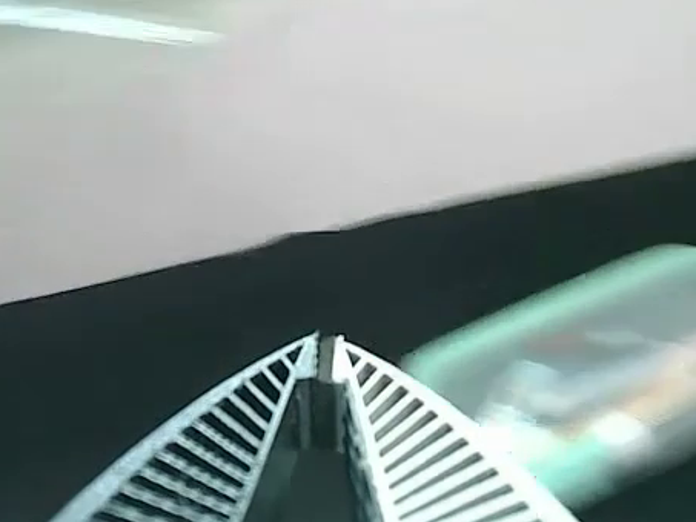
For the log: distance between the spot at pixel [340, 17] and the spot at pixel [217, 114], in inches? Straight line: 4.6 inches.
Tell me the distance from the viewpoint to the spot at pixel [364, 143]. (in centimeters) It's about 55.1 centimeters away.
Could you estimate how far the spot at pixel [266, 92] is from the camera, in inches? The depth is 20.6 inches.
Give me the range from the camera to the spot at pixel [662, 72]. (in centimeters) Approximately 53.5 centimeters.
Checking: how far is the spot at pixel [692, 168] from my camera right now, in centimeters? Estimated at 52.4 centimeters.
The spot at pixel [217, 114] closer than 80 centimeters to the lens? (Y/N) Y
